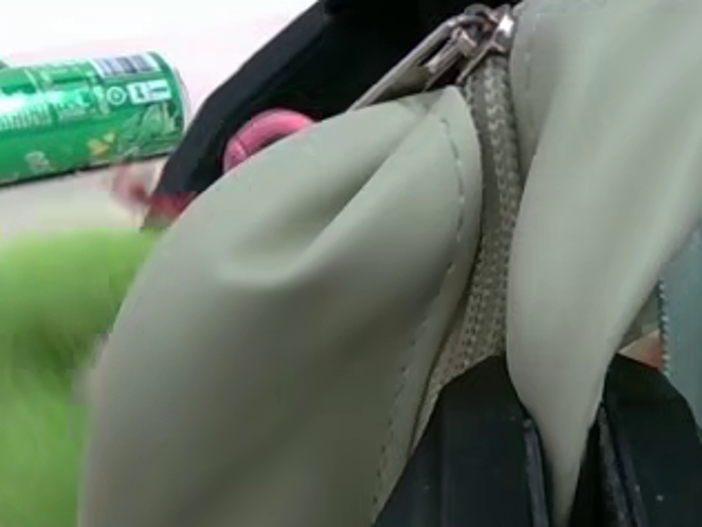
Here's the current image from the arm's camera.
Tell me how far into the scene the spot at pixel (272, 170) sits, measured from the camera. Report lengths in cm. 10.2
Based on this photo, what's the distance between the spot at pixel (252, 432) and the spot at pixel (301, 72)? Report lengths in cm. 8.8
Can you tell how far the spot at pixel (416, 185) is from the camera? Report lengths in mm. 95
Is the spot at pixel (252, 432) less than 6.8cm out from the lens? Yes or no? no
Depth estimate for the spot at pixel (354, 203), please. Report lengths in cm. 9.6
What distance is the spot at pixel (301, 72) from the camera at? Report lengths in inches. 6.6
